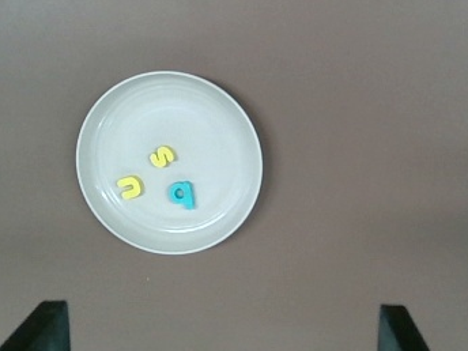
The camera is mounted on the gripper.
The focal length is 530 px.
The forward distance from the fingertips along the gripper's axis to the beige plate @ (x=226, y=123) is 40 centimetres.
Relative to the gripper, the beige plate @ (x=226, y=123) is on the left.
